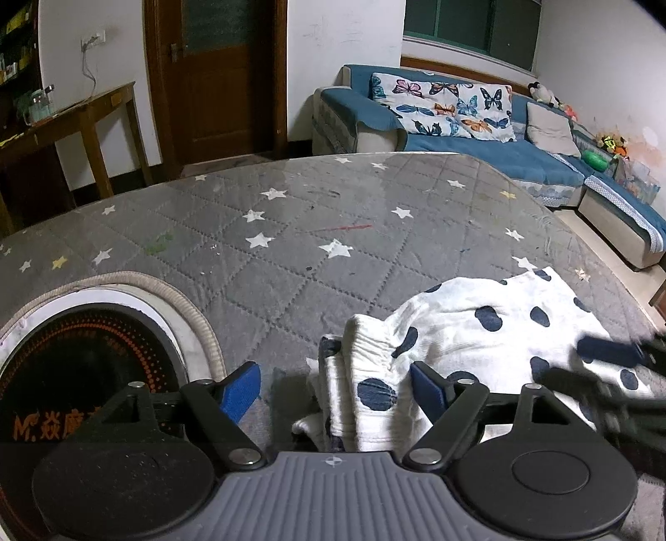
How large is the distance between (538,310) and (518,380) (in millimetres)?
77

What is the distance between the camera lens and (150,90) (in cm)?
134.1

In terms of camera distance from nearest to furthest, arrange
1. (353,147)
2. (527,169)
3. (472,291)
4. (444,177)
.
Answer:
(472,291) → (444,177) → (353,147) → (527,169)

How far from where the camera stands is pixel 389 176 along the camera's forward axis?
0.387m

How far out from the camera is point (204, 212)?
1.022 feet

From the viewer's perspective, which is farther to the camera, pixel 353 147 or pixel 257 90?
pixel 257 90

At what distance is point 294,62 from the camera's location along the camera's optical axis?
1509 millimetres

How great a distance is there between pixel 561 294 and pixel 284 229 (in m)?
0.260

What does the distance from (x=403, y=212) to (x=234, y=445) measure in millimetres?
304

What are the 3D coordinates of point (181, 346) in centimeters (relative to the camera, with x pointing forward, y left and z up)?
(19.8, 10.8, -3.7)

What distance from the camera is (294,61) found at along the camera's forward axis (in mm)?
1506

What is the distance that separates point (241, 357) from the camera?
0.193 metres

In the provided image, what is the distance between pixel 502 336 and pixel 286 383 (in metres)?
0.133

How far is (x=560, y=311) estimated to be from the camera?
0.196m

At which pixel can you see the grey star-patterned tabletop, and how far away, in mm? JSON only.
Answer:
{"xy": [291, 233], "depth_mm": 288}

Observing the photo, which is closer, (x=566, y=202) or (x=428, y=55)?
(x=566, y=202)

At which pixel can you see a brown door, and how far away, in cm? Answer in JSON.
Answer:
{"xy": [216, 75], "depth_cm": 157.8}

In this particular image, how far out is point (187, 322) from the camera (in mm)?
212

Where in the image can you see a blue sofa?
(485,156)

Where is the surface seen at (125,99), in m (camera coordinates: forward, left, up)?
(1.184, 1.177, 1.090)

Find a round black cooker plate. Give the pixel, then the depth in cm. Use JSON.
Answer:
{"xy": [83, 361], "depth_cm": 17.8}
